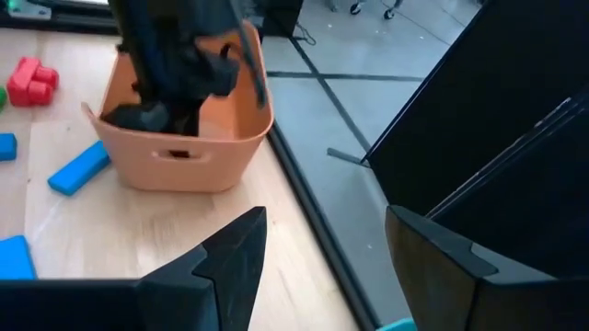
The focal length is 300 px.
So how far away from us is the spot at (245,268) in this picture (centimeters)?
8.0 cm.
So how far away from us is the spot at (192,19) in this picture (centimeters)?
24.5 cm.
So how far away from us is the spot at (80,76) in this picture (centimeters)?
44.0 cm.
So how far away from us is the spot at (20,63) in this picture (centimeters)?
38.1 cm.
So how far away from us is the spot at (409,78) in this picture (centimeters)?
272.5 cm.
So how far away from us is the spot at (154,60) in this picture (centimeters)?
29.6 cm.
